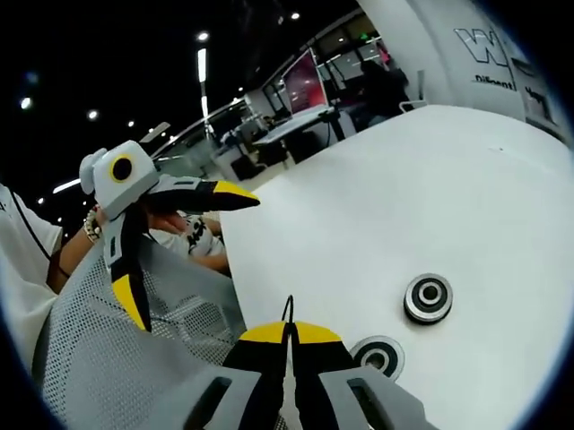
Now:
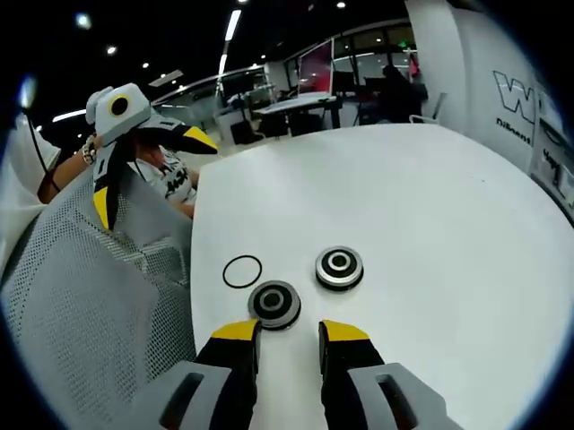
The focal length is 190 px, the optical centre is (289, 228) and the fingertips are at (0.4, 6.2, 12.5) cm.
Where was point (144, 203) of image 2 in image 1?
[171, 272]
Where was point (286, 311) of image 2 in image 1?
[394, 369]
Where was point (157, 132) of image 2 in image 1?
[175, 194]
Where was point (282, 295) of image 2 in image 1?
[385, 352]
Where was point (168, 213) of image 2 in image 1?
[200, 277]
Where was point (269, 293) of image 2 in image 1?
[371, 353]
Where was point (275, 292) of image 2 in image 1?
[377, 351]
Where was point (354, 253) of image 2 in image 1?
[440, 278]
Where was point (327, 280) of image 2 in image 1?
[422, 318]
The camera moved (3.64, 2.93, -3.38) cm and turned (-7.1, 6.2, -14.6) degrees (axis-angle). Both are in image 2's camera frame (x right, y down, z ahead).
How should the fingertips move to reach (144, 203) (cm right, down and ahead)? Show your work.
Same point in image 1: (171, 272)
Lens distortion: too large to triangulate
Depth ≈ 21.5 cm
Right of the camera ≈ -20.9 cm
Down from the camera ≈ -3.6 cm
From the fingertips = (right, down, depth) − fingertips = (-20.9, -3.6, 21.5) − (0.4, 6.2, 12.5) = (-21.3, -9.8, 9.0) cm
Between the fingers? no
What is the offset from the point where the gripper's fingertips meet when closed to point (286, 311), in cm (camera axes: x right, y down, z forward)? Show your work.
Same point in image 1: (394, 369)
Lens distortion: too large to triangulate
Depth ≈ 13.5 cm
Right of the camera ≈ -0.2 cm
Down from the camera ≈ 6.3 cm
From the fingertips = (right, down, depth) − fingertips = (-0.2, 6.3, 13.5) − (0.4, 6.2, 12.5) = (-0.6, 0.1, 1.0) cm
Between the fingers? maybe
